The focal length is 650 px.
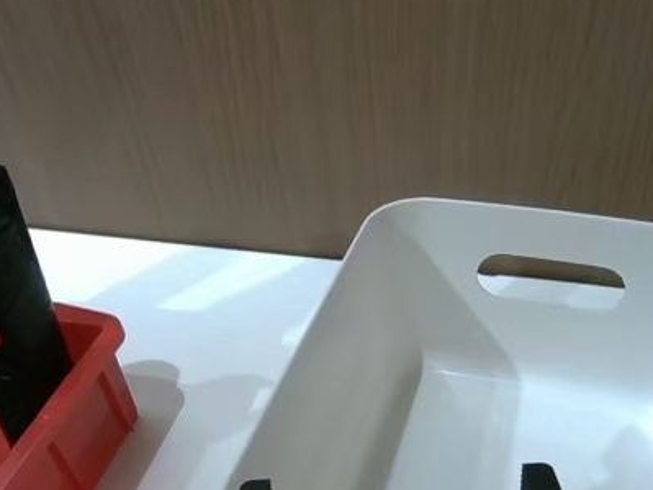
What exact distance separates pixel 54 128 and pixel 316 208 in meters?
0.203

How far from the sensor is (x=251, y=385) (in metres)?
0.401

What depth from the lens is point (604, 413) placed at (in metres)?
0.350

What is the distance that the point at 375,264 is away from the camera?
0.337m

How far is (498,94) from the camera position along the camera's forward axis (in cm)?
38.5

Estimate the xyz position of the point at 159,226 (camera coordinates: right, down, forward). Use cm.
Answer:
(-13.3, -1.3, 53.4)

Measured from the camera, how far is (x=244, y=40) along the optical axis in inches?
16.30

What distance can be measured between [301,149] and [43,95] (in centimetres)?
19.3

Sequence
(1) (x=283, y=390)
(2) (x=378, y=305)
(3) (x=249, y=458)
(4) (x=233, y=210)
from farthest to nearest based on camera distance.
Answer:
(4) (x=233, y=210)
(2) (x=378, y=305)
(1) (x=283, y=390)
(3) (x=249, y=458)

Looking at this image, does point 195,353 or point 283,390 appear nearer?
point 283,390

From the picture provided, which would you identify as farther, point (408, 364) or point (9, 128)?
point (9, 128)

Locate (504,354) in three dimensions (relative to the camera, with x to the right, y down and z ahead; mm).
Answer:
(107, 66, 377)

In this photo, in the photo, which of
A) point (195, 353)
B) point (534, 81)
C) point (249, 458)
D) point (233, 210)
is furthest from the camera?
point (233, 210)

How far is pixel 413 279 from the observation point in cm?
36.0

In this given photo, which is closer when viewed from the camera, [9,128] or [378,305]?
[378,305]

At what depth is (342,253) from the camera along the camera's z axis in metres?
0.496

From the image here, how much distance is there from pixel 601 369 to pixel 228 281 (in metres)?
0.271

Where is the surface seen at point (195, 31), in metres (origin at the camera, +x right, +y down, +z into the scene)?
(-0.081, -0.132, 0.420)

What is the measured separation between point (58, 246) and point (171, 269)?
10.7cm

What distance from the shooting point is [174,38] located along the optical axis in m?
0.428

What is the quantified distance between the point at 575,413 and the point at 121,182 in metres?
0.369

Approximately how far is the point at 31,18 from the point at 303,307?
0.260m

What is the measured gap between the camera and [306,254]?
50.8cm
